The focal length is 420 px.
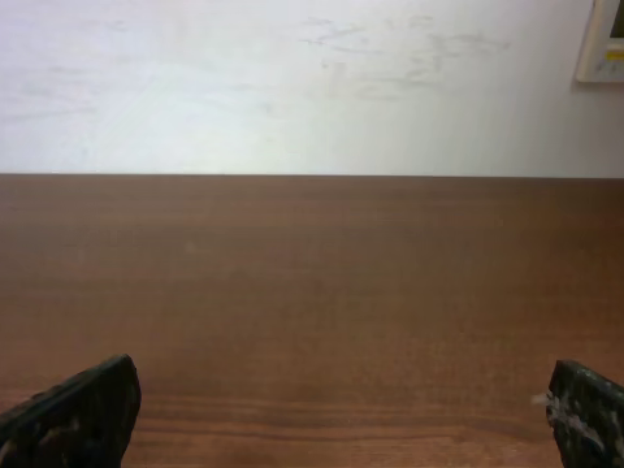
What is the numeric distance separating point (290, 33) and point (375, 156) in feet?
0.650

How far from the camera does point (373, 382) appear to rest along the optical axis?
0.299 meters

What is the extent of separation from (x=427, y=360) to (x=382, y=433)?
0.071 meters

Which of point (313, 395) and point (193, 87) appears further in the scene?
point (193, 87)

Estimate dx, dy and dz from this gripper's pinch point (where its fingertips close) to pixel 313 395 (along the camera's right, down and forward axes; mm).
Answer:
(-6, 77, 198)

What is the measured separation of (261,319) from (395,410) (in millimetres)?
136

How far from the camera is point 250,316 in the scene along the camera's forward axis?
36.6cm

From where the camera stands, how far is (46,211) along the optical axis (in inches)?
21.41

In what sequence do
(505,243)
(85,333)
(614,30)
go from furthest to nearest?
(614,30) > (505,243) > (85,333)

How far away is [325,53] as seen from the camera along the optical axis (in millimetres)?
539

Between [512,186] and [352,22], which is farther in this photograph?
[512,186]

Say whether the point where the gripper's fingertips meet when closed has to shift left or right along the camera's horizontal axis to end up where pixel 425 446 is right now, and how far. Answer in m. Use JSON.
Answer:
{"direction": "right", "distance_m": 0.063}

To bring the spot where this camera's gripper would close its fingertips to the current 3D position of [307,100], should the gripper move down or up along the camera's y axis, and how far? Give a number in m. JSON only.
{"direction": "up", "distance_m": 0.214}

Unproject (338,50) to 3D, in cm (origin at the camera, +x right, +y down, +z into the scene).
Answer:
(3.5, -23.5, 53.6)

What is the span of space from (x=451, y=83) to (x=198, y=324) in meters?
0.436

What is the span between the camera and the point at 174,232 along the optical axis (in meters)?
0.491

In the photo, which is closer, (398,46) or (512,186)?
(398,46)

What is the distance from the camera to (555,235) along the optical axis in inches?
18.24

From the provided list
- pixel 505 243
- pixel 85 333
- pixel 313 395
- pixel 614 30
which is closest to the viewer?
pixel 313 395

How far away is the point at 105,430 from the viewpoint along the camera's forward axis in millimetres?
86

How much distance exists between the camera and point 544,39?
1.682ft

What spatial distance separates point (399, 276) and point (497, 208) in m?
0.206

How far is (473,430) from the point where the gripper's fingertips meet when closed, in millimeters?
214

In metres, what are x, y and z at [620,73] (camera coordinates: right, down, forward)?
(0.407, -0.212, 0.520)

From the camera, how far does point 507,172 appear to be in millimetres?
606

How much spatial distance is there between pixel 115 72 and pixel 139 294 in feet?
1.087

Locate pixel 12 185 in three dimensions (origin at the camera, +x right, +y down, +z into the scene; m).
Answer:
(-0.414, -0.068, 0.616)
